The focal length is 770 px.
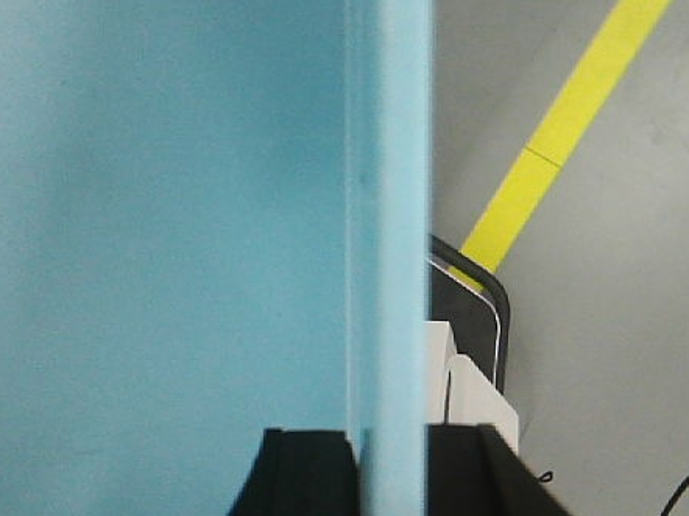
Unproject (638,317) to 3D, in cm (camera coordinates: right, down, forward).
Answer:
(36.6, 7.4, 94.5)

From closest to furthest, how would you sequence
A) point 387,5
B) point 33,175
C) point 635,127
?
point 387,5
point 33,175
point 635,127

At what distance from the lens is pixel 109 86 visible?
0.600 feet

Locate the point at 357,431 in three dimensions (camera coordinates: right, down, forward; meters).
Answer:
(0.003, 0.043, 0.189)

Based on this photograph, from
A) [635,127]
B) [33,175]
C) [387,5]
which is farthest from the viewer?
[635,127]

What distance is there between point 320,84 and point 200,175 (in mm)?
42

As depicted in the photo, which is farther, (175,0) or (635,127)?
(635,127)

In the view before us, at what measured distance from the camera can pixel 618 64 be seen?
4.264 feet

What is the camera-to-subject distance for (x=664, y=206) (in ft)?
3.079

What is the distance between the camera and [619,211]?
946mm

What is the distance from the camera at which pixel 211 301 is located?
18.8cm

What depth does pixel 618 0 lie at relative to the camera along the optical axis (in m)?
1.296

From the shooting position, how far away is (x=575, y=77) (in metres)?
1.158

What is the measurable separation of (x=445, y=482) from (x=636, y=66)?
1.390 meters

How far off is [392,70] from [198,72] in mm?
108

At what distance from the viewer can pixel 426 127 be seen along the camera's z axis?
0.088m

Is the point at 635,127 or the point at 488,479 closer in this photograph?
the point at 488,479

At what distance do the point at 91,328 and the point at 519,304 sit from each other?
0.919 meters

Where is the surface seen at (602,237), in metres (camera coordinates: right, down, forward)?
(0.324, -0.026, 0.956)

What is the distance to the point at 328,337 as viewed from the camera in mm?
207

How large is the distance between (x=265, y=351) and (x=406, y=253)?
0.113 m

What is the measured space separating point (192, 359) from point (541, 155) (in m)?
1.033
